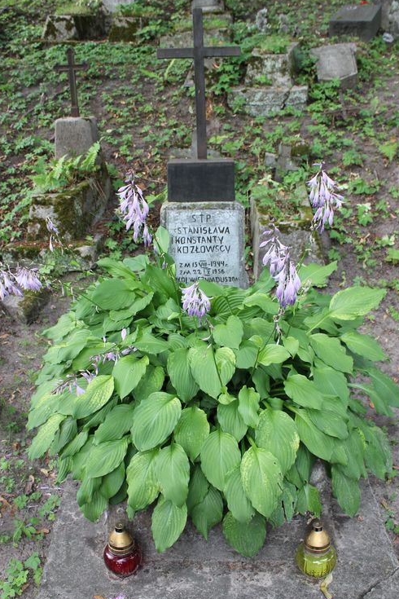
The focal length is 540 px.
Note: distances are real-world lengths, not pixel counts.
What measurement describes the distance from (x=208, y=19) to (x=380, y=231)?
604cm

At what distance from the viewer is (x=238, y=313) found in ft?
11.0

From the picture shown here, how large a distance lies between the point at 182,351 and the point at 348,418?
95 cm

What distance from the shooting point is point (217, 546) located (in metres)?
2.90

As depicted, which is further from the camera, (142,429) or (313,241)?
(313,241)

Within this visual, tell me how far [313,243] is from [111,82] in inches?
212

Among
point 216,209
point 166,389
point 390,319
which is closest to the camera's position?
point 166,389

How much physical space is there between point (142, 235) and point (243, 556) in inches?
79.0

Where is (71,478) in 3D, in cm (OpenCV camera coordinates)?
(-88, 124, 377)

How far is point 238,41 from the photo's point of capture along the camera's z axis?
938 cm

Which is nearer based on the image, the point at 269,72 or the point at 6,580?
the point at 6,580

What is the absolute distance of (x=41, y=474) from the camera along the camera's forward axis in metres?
3.93

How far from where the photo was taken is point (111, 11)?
37.9ft

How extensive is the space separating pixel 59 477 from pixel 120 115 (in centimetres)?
655

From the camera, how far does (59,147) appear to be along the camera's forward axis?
6.95m

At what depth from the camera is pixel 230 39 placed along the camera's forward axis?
9448mm

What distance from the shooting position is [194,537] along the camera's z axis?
2952 millimetres

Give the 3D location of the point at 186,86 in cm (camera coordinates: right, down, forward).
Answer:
(-20, -340, 869)

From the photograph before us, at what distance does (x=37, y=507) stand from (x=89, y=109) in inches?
258

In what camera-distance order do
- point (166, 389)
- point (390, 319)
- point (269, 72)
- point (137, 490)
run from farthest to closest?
point (269, 72)
point (390, 319)
point (166, 389)
point (137, 490)

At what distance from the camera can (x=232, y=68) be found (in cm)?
855

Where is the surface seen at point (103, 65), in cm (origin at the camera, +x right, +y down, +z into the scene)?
(-169, -412, 960)

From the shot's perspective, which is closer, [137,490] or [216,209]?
[137,490]
